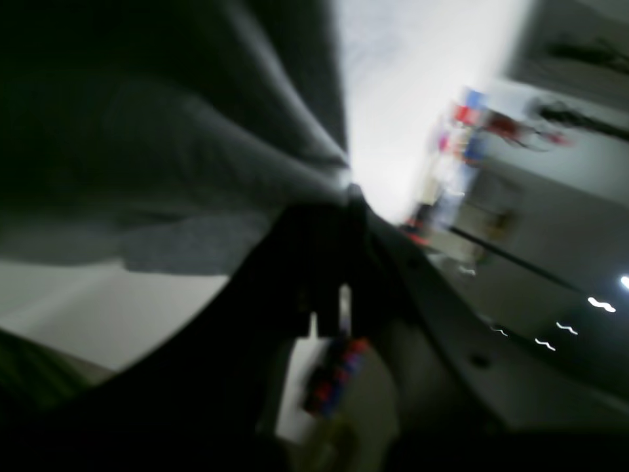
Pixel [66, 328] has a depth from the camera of 0.180 metres.
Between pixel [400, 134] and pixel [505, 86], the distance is 0.705 metres.
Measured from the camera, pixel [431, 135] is 0.661 metres away.
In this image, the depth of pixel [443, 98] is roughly 0.609 metres.
